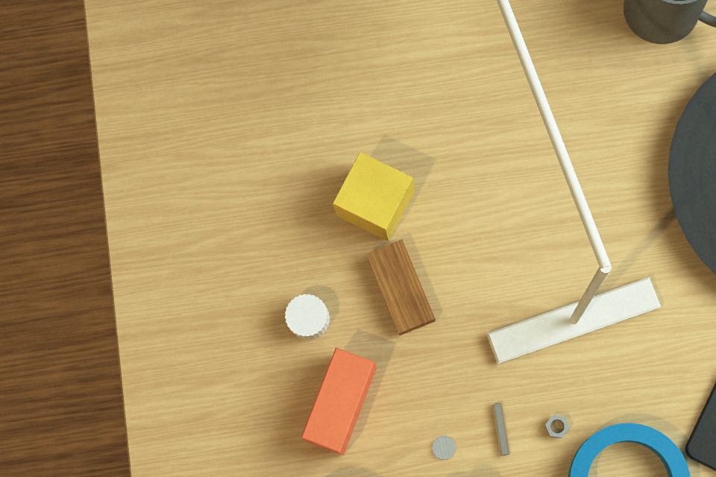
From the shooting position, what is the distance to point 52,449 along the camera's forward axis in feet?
6.921

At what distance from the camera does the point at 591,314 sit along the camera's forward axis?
1.298 m

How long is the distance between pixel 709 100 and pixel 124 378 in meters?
0.612

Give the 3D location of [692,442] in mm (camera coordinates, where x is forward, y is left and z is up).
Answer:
(1273, -304, -185)

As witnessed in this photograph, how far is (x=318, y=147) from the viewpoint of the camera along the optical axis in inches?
53.53

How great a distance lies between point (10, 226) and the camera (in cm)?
218.3

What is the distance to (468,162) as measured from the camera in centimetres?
134.7

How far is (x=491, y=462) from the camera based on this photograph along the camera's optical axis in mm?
1289

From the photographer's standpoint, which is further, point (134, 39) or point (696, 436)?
point (134, 39)

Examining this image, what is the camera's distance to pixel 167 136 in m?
1.372

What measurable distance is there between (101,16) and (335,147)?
274mm

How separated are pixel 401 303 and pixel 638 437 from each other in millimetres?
246

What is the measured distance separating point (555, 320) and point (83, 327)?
103.9cm

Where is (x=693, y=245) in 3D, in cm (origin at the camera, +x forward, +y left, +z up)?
(129.2, -30.9, -0.7)

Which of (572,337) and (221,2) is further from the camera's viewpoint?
(221,2)

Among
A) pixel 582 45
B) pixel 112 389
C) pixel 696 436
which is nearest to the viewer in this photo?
pixel 696 436

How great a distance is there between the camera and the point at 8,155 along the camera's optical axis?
7.240 feet
